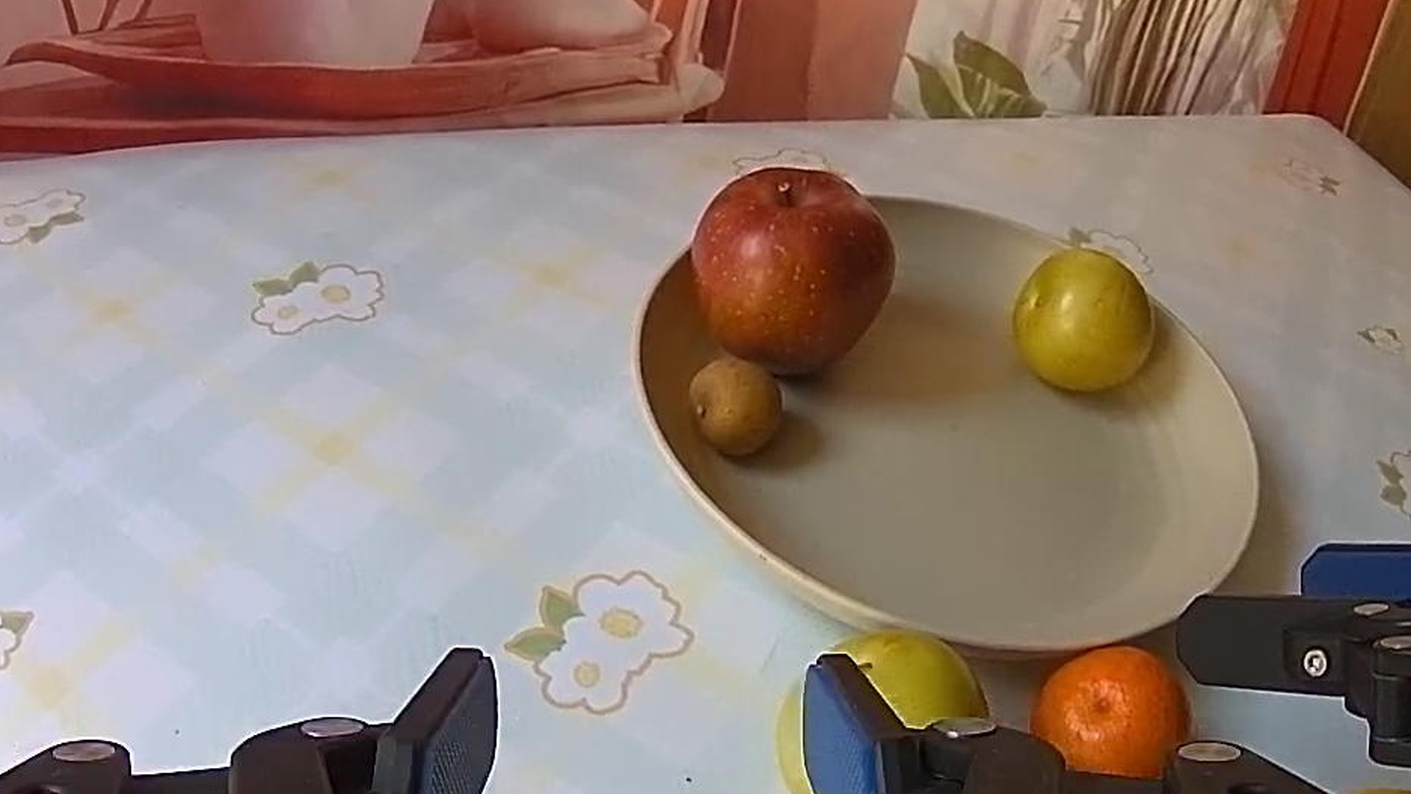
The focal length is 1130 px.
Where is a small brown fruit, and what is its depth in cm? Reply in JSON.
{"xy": [735, 405], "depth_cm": 31.7}
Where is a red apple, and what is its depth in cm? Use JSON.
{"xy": [791, 269], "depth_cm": 31.7}
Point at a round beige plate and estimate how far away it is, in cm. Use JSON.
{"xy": [969, 583], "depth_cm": 30.2}
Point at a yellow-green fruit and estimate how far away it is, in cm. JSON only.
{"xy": [1082, 319], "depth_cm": 34.1}
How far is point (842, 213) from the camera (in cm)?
32.7
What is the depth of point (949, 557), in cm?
30.7
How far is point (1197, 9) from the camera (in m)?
0.633
